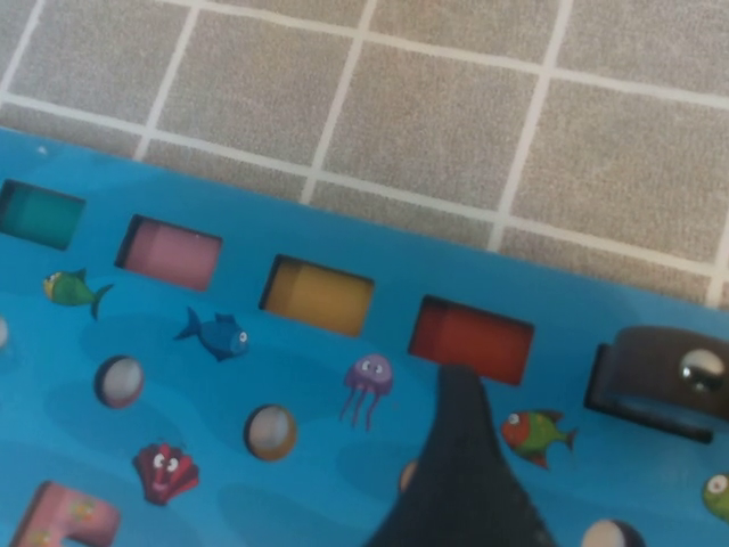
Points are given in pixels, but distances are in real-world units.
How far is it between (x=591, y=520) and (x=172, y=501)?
0.092 metres

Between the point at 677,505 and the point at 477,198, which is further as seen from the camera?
the point at 477,198

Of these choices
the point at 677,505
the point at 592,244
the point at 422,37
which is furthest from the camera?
the point at 422,37

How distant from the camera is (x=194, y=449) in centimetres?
16.1

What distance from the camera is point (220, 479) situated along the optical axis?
0.158 meters

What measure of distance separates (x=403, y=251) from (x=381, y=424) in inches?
1.59

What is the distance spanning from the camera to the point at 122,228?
17.7 cm

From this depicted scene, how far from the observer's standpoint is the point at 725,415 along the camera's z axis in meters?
0.113

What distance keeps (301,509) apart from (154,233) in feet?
0.255

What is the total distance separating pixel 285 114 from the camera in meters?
0.184

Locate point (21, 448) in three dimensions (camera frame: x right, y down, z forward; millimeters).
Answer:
(-81, 41, 169)

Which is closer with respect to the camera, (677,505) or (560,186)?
(677,505)

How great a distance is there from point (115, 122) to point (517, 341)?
0.125 metres

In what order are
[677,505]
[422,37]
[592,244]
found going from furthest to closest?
1. [422,37]
2. [592,244]
3. [677,505]

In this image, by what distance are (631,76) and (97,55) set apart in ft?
0.476

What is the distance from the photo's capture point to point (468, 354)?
0.156 metres

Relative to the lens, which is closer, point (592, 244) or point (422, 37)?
point (592, 244)

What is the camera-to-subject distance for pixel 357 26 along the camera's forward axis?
0.186 meters

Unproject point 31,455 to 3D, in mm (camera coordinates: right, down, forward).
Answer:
(-78, 42, 168)

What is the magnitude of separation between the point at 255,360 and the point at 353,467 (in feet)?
0.111

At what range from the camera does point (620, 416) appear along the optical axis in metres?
0.145

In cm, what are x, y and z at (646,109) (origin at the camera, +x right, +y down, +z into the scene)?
(7.0, -4.1, 16.6)

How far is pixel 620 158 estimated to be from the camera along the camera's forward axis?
165 millimetres
